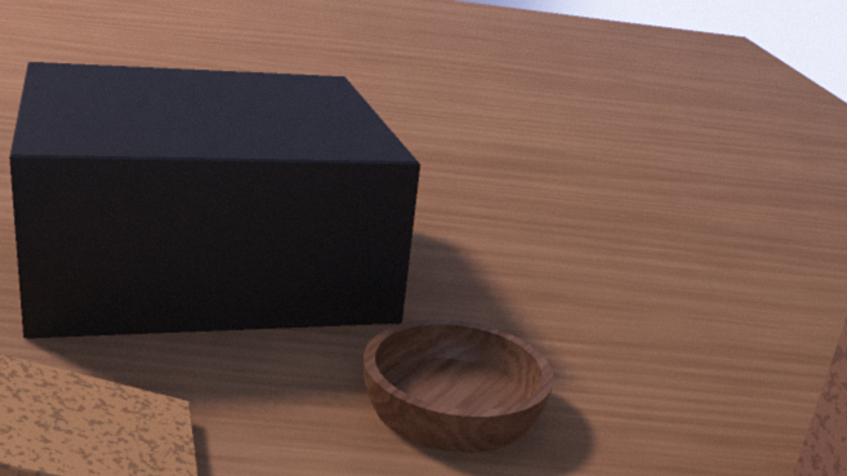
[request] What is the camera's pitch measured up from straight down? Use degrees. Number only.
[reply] 68
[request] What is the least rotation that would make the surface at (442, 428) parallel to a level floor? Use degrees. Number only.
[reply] 78
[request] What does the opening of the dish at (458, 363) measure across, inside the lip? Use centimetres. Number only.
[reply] 5.5
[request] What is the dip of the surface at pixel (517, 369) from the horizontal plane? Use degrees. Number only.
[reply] 75
